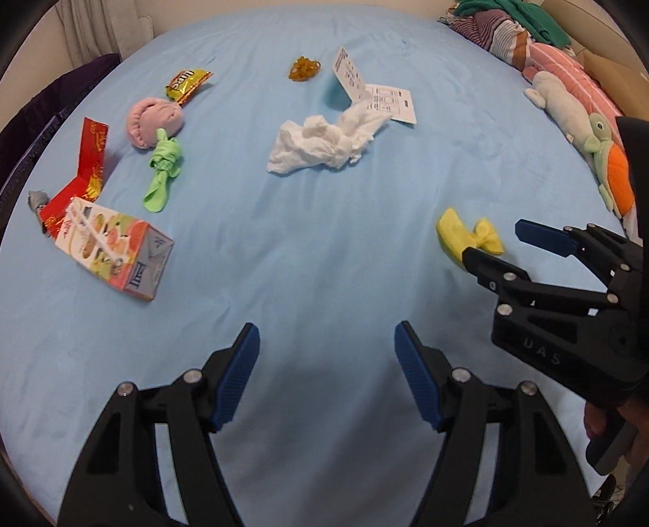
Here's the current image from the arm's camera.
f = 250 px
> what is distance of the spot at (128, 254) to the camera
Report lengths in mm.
It's roughly 123 millimeters from the lens.
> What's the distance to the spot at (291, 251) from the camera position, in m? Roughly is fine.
Somewhere near 0.17 meters.
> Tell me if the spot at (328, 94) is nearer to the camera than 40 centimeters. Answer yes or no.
Yes.
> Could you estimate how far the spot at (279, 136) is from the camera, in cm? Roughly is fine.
Maybe 18 centimeters.
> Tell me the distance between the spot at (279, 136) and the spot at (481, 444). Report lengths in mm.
My estimate is 215 millimeters.
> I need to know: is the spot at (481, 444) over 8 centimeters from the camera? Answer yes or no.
No.
